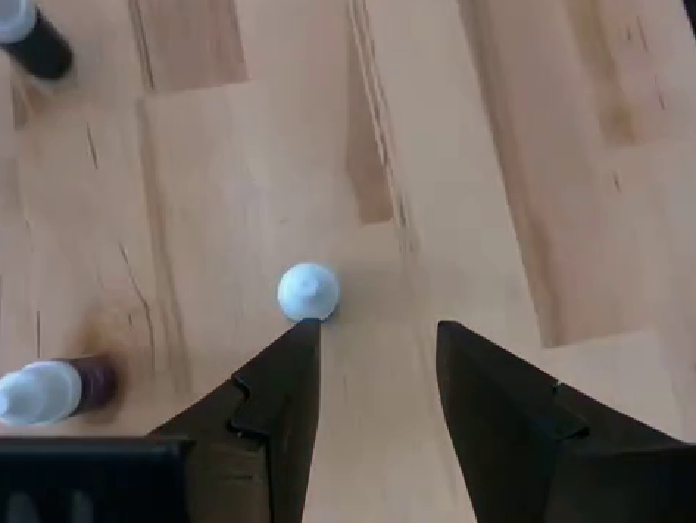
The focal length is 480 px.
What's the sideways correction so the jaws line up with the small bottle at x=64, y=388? Around 0.088 meters left.
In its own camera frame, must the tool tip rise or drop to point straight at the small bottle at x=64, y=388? Camera frame says down.
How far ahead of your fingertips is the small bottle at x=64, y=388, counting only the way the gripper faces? Roughly 0.015 meters ahead of the tips.
